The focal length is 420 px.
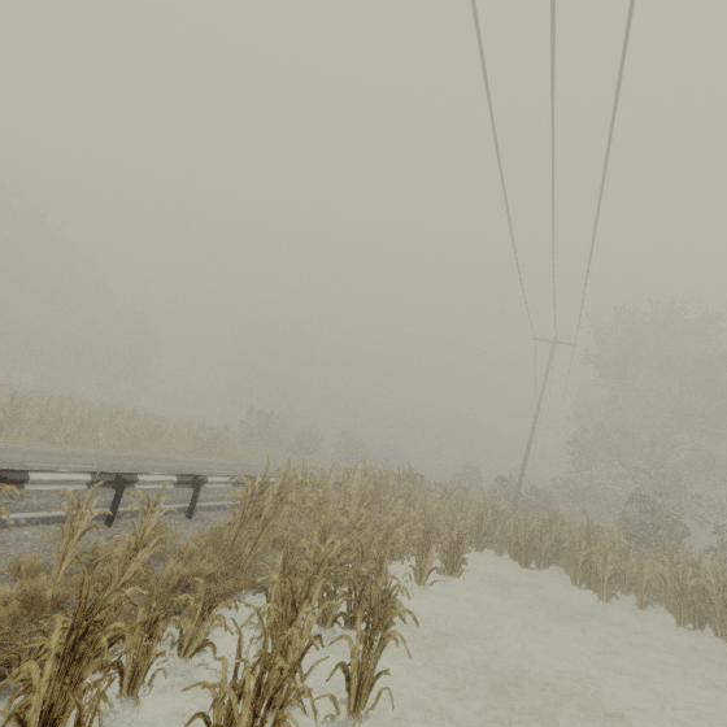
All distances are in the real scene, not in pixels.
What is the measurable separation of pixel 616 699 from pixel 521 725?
2647 millimetres

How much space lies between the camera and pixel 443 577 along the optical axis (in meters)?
11.8

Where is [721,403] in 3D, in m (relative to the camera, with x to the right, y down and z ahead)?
(21.06, 2.32, 23.52)

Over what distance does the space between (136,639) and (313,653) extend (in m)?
3.06

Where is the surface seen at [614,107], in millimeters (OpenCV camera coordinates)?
(5270, -5364, 8213)

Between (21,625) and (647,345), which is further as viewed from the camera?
(647,345)

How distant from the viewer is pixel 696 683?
8.32 metres

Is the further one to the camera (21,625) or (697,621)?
(697,621)

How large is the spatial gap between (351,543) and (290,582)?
2662 millimetres

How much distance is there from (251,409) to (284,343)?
24.4 meters

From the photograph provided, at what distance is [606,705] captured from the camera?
7.01m

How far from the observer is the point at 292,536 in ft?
33.1

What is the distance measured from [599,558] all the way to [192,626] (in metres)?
11.1

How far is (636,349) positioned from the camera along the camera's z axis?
28.3m

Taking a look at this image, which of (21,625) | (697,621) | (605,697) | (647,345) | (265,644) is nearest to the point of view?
(265,644)

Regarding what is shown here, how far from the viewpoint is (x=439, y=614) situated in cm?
955

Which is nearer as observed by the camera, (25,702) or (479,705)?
(25,702)

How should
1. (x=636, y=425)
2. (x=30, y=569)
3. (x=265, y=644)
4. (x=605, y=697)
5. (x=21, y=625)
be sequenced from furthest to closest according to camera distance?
(x=636, y=425) > (x=605, y=697) > (x=30, y=569) > (x=21, y=625) > (x=265, y=644)

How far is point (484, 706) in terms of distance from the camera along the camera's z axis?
6.26 m

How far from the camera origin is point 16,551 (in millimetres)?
6315
